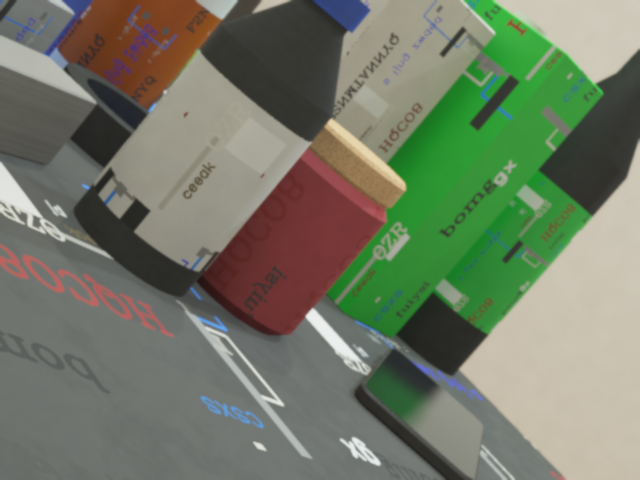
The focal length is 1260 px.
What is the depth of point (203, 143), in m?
0.533
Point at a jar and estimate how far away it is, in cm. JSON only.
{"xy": [303, 234], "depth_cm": 59.3}
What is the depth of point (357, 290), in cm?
80.7
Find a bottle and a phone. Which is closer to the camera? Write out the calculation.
Bottle: at (219, 141), depth ~ 53.2 cm
Phone: at (423, 416), depth ~ 67.7 cm
Depths: 53.2 < 67.7
Answer: bottle
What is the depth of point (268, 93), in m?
0.529
